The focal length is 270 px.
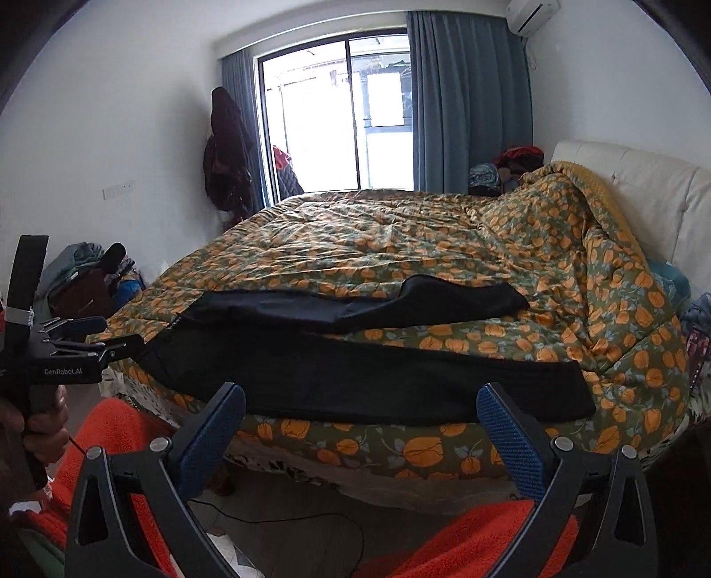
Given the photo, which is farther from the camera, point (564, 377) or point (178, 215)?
point (178, 215)

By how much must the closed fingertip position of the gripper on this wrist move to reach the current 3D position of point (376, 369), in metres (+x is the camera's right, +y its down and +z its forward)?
(0.028, 0.072, 0.337)

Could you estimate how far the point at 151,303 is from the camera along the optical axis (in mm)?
756

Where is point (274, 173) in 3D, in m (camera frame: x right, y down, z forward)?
(-1.054, -1.660, 3.007)

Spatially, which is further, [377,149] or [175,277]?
[377,149]

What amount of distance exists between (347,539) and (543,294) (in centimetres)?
85.3

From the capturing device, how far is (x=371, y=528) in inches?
22.81

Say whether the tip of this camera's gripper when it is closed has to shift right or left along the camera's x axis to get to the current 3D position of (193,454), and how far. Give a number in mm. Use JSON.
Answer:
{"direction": "left", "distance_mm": 58}

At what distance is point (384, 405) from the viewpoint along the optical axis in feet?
1.289

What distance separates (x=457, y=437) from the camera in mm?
340

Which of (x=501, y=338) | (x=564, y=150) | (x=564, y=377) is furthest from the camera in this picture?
(x=564, y=150)

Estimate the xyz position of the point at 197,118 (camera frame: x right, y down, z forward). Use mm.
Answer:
(-1686, -1967, 1972)

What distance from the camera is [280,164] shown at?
10.166 ft

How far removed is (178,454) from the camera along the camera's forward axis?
6.6 centimetres

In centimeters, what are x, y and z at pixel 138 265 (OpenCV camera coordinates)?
(-185.2, -34.7, 172.1)

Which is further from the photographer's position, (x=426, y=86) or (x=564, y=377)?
(x=426, y=86)

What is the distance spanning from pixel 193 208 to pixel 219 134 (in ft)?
2.685

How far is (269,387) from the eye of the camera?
0.440 m

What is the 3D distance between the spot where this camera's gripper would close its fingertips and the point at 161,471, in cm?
9.7

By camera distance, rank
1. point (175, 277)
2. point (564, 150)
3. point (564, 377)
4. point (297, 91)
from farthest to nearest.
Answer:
point (297, 91)
point (564, 150)
point (175, 277)
point (564, 377)

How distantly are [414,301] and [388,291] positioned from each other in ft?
0.429

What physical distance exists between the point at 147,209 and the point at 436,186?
2.610 meters

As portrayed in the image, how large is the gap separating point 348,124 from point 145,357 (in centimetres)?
297.2

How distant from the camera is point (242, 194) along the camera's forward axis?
254.0cm

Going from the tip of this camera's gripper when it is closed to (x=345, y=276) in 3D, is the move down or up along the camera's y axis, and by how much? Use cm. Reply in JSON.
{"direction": "up", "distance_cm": 12.4}

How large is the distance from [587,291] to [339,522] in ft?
3.192

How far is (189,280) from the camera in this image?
0.873 meters
